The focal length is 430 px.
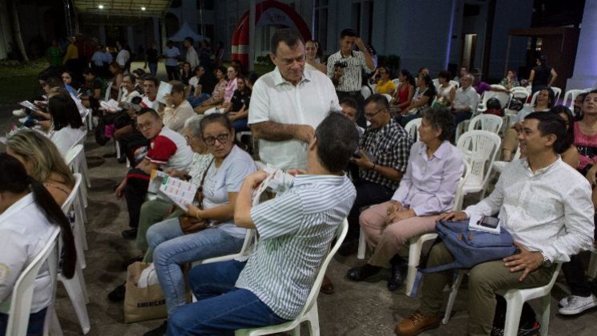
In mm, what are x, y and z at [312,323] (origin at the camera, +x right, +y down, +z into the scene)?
(67, 722, 2002)

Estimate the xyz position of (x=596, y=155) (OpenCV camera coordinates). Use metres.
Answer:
(2.33, -0.10, 3.37)

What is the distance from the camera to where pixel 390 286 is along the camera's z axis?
3.03 m

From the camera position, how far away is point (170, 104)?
5.18 m

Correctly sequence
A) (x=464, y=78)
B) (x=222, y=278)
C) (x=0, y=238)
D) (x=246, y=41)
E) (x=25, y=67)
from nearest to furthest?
1. (x=0, y=238)
2. (x=222, y=278)
3. (x=464, y=78)
4. (x=246, y=41)
5. (x=25, y=67)

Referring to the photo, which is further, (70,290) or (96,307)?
(96,307)

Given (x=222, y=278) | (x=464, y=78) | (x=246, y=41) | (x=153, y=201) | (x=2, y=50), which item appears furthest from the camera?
(x=2, y=50)

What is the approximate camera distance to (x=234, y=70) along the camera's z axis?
689 cm

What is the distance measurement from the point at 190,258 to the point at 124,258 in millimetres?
1396

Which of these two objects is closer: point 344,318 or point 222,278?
point 222,278

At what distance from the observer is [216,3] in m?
33.3

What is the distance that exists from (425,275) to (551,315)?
0.91m

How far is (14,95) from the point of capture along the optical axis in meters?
11.4

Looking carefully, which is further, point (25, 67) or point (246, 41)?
point (25, 67)

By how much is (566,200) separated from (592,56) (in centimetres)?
993

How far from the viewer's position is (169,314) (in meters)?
2.39

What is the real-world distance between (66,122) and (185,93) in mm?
1650

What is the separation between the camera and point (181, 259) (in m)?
2.32

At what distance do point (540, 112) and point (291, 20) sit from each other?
8.59 metres

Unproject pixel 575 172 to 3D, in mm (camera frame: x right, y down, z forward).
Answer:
(1436, 23, 2238)

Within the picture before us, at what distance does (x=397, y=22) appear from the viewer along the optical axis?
14766 millimetres

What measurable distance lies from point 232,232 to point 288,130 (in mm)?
665

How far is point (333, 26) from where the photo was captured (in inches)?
725
